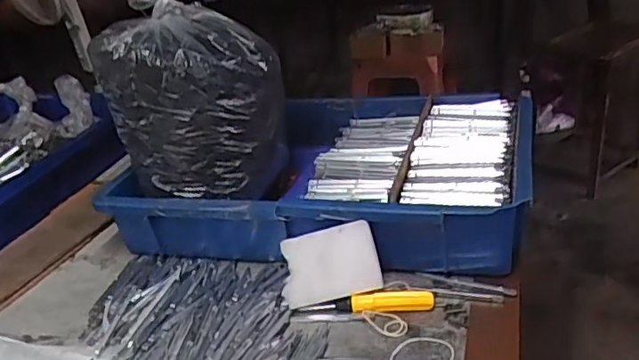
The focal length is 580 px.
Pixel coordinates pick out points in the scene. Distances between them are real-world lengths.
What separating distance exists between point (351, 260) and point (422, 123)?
0.647ft

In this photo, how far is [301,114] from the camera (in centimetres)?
72.4

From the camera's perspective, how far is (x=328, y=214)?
1.673 ft

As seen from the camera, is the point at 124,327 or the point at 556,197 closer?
the point at 124,327

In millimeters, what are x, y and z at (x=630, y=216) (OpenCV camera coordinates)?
(810, 94, 1521)

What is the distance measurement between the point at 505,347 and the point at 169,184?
34.2 cm

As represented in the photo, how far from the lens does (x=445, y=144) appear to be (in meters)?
0.591

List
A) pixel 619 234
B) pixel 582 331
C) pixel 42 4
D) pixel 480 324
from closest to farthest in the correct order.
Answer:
pixel 480 324 → pixel 582 331 → pixel 619 234 → pixel 42 4

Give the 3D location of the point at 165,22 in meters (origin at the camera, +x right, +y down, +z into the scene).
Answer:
(-0.149, -0.153, 0.568)

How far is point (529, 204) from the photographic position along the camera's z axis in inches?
18.46

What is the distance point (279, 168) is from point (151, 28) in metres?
0.205

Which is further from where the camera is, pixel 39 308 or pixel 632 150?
pixel 632 150

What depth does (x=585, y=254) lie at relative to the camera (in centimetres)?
144.4

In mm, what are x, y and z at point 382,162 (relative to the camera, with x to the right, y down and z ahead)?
(66, -18, 612)

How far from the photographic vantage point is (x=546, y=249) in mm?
1456

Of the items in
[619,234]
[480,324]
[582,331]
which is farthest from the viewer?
[619,234]

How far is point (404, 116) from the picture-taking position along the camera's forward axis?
0.694 m

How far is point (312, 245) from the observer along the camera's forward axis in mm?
504

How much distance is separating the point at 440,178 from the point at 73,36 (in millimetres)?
1564

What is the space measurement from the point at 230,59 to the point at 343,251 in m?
0.209

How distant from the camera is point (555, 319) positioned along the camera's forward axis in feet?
4.156

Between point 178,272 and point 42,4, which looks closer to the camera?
point 178,272

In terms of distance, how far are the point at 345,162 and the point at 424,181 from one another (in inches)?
4.22
